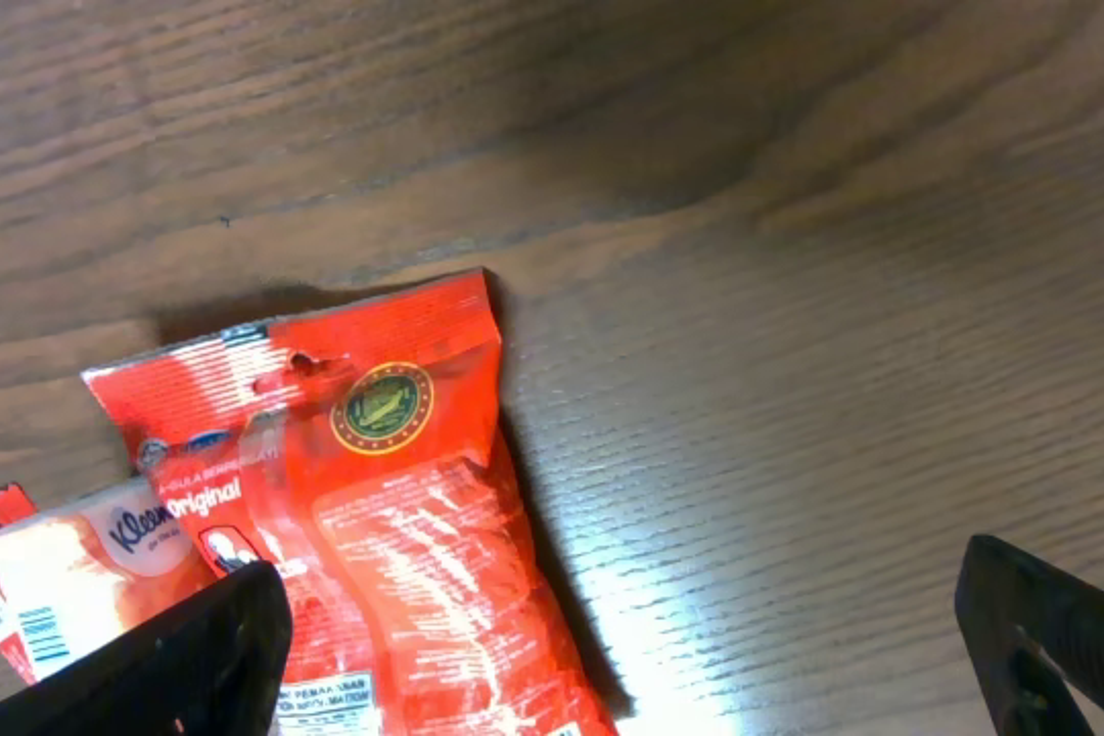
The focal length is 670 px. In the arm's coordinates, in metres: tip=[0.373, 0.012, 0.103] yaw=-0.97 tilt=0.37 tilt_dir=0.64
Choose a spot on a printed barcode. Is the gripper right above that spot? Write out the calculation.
Printed barcode: pixel (48, 645)
Where the gripper would land: (613, 456)
Offset right in the picture: about -0.138 m
Offset up in the picture: about -0.038 m
Picture right, in the arm's axes = (cos(yaw), sin(yaw)) = (cos(-0.97), sin(-0.97)) = (0.565, -0.825)
Picture up, in the arm's axes = (-sin(yaw), cos(yaw)) = (0.825, 0.565)
Move = offset right * picture right + offset up * picture up = -0.138 * (0.565, -0.825) + (-0.038) * (0.825, 0.565) = (-0.109, 0.092) m
Target = tip + move = (0.373, 0.012) + (-0.109, 0.092) = (0.264, 0.104) m
Distance to move = sqrt((-0.109)^2 + 0.092^2) = 0.143 m
Lined up (within 0.02 m)? 0.143 >= 0.02, so no
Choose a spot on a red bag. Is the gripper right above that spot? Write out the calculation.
Red bag: pixel (311, 428)
Where the gripper would land: (613, 456)
Offset right in the picture: about -0.081 m
Offset up in the picture: about 0.012 m
Picture right, in the arm's axes = (cos(yaw), sin(yaw)) = (cos(-0.97), sin(-0.97)) = (0.565, -0.825)
Picture up, in the arm's axes = (-sin(yaw), cos(yaw)) = (0.825, 0.565)
Move = offset right * picture right + offset up * picture up = -0.081 * (0.565, -0.825) + 0.012 * (0.825, 0.565) = (-0.036, 0.074) m
Target = tip + move = (0.373, 0.012) + (-0.036, 0.074) = (0.337, 0.086) m
Distance to move = sqrt((-0.036)^2 + 0.074^2) = 0.082 m
Lined up (within 0.02 m)? 0.082 >= 0.02, so no
